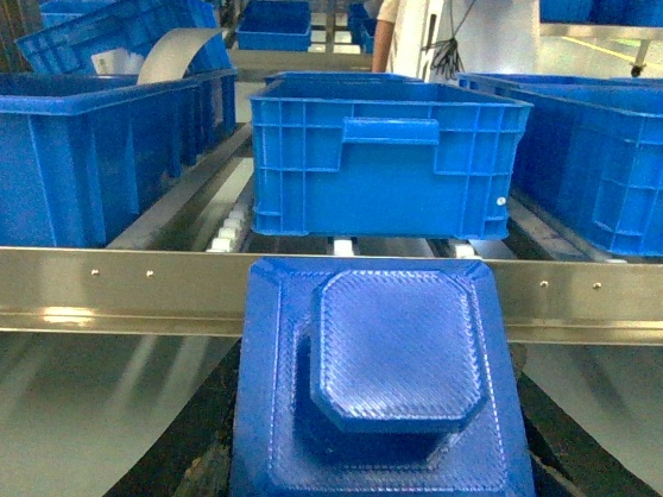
> The steel rail seen at (115, 294) — depth? Reply in plain English.
Roughly 51.0 centimetres from the viewpoint.
> depth of pixel (23, 348)
Reply in plain English.
92.7 centimetres.
> How far from the camera would you say pixel (74, 36) is? Reply in plain English.
91.4 centimetres, roughly.
> If I'm looking through this camera, how far away is pixel (366, 132)? Reply in plain English.
52.2 centimetres from the camera.
> Length of the straight line joining pixel (23, 348) and the steel rail seen at (115, 294)? Reply in plain English.
I get 57.8 centimetres.
> Checking: how far is pixel (479, 183) from pixel (366, 132)? Reply in plain English.
approx 15.2 centimetres
> How much distance separates the camera from pixel (145, 170)? Reply in plain English.
The depth is 66.1 centimetres.
> Say how far pixel (165, 454) is from pixel (145, 170). Reply in plain English.
The distance is about 65.6 centimetres.
